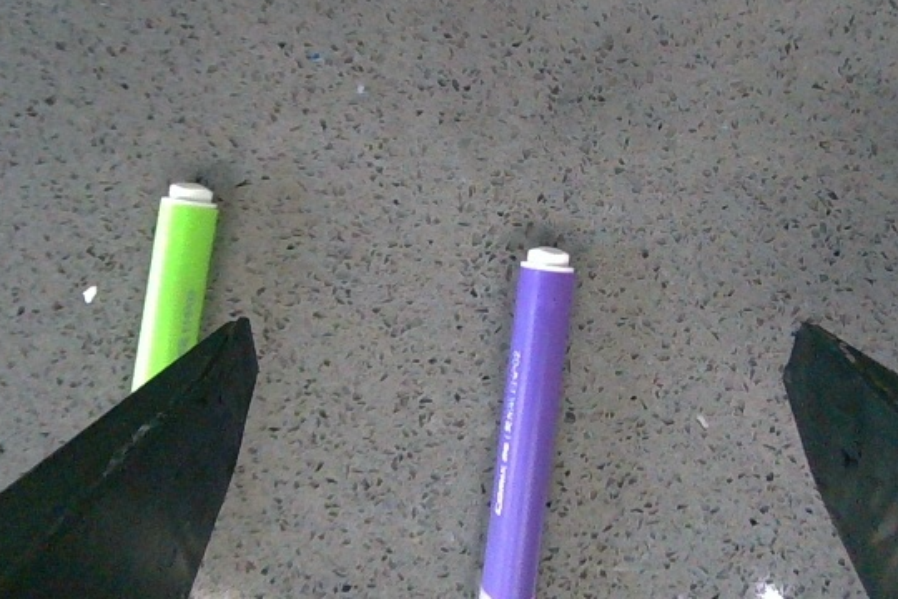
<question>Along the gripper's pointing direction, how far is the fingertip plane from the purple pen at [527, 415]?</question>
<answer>Approx. 52 mm.</answer>
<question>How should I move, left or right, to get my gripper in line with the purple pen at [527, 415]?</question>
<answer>Right, I think.</answer>
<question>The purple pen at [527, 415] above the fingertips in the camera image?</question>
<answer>No.</answer>
